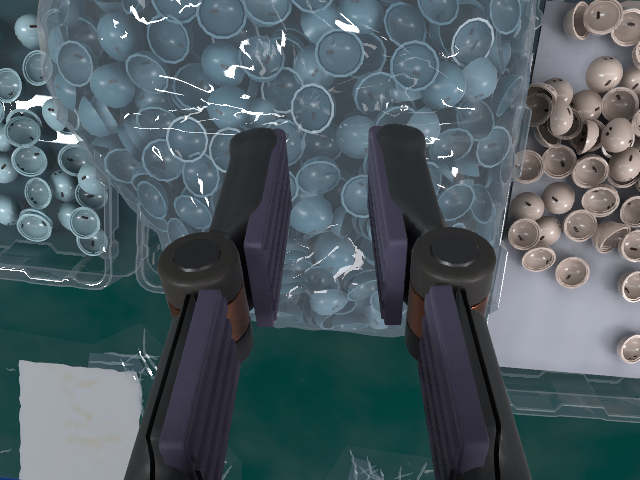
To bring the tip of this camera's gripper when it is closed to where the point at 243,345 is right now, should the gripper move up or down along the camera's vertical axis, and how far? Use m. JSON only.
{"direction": "down", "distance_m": 0.030}

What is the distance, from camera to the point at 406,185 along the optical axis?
118mm

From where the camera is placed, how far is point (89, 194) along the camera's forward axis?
0.280m

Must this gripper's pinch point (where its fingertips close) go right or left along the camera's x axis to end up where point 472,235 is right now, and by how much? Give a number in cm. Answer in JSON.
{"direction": "right", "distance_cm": 2.6}

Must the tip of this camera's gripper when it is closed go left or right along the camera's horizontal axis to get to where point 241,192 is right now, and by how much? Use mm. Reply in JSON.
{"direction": "left", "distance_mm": 18}

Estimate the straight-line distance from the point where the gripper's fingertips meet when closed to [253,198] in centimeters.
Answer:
2.5

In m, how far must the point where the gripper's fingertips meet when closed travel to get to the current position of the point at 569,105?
0.174

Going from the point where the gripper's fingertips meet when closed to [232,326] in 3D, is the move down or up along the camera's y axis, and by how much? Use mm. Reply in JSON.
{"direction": "down", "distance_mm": 25}

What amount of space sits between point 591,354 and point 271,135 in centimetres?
23.7

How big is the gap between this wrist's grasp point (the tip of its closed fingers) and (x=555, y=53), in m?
0.173

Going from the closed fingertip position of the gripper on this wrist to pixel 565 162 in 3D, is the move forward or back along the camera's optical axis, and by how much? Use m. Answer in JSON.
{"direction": "forward", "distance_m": 0.130}

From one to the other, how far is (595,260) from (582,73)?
0.090 m

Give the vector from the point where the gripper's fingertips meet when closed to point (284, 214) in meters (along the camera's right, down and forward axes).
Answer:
(-0.010, 0.003, 0.000)

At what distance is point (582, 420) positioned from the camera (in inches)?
12.34

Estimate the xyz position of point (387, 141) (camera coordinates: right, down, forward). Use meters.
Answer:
(0.015, -0.023, 0.131)

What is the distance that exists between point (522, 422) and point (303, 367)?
125 mm

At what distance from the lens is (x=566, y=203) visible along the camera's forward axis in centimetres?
26.7

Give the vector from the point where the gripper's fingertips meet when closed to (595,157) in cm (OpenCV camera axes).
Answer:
(12.1, -2.8, 11.9)

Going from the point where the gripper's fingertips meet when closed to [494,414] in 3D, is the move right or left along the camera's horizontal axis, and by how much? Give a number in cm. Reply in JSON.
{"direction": "right", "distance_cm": 2.2}

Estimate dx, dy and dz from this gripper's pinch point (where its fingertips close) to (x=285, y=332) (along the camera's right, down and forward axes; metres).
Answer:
(-0.020, 0.058, 0.167)
